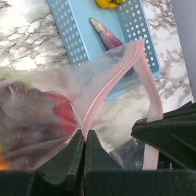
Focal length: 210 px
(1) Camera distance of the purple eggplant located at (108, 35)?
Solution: 520 mm
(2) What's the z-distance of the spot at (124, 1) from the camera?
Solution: 550 mm
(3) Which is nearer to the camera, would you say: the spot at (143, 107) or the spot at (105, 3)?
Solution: the spot at (105, 3)
